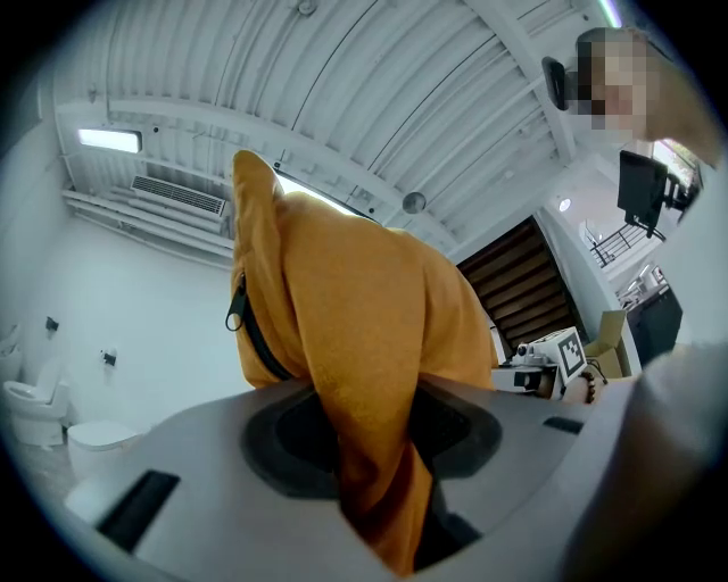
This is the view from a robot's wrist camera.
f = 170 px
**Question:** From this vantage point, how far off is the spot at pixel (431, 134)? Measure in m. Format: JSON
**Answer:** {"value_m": 1.08}

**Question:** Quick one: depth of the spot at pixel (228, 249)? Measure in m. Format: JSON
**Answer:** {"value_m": 1.57}

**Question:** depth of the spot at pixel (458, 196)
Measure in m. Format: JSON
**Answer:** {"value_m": 1.57}

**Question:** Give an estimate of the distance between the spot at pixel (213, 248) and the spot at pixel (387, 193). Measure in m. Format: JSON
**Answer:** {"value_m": 1.93}

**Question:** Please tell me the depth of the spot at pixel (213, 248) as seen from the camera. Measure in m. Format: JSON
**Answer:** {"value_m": 1.51}

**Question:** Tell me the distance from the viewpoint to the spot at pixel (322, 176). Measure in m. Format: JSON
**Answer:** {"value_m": 1.38}

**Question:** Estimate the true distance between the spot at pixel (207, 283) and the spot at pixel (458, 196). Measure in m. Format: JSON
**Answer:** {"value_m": 3.00}

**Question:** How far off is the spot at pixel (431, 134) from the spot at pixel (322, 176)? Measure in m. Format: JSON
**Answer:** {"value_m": 1.01}

